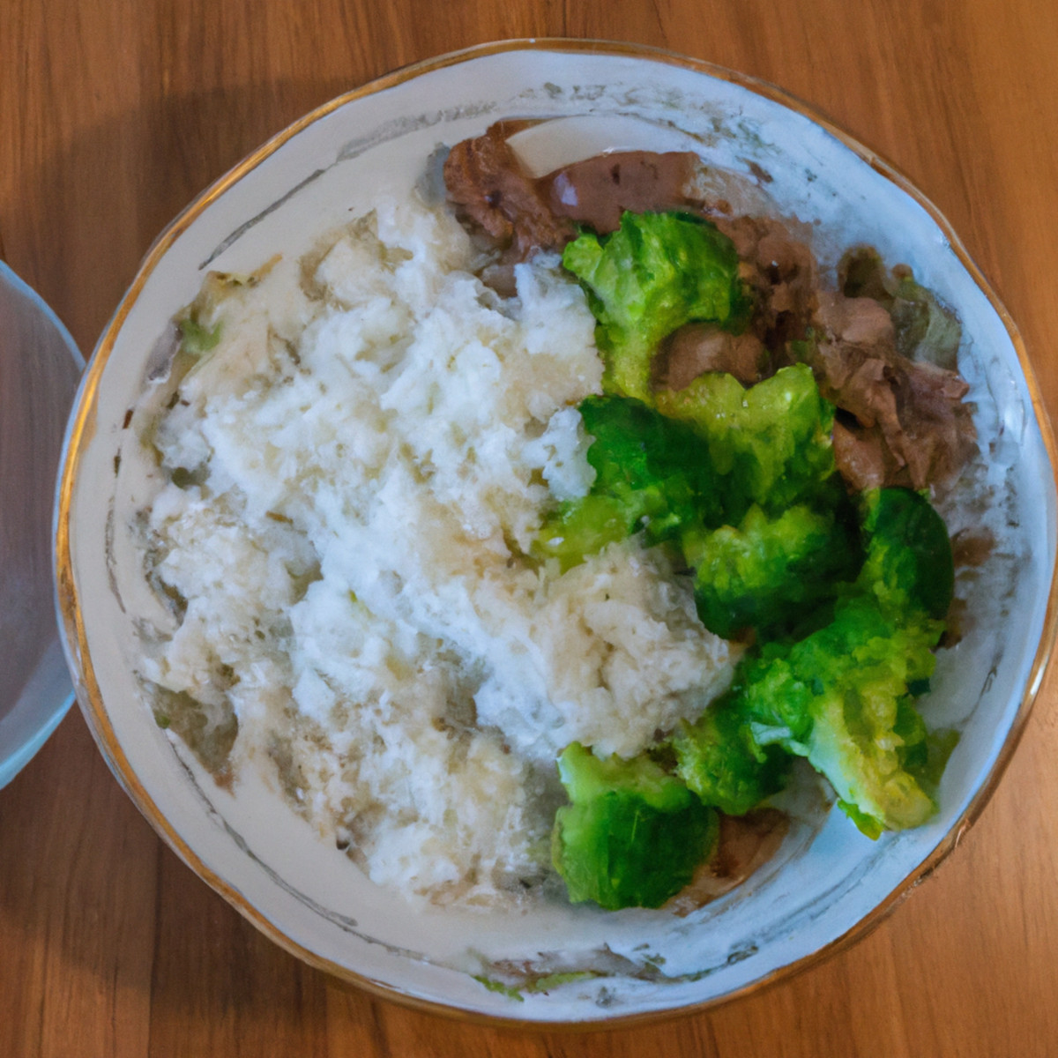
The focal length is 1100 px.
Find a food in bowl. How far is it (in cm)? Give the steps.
Location: (555, 533)
Endpoints: (142, 546), (935, 520)
Size in the image = √((935 - 142)² + (546 - 520)²) = 793 px
Real size ≈ 14.5 cm
Depth = focal length × real size / size in the image = 1100 × 14.5 / 793 = 20.1 cm
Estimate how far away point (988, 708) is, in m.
0.200
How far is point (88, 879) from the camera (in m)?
0.221
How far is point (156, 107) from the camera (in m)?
0.224
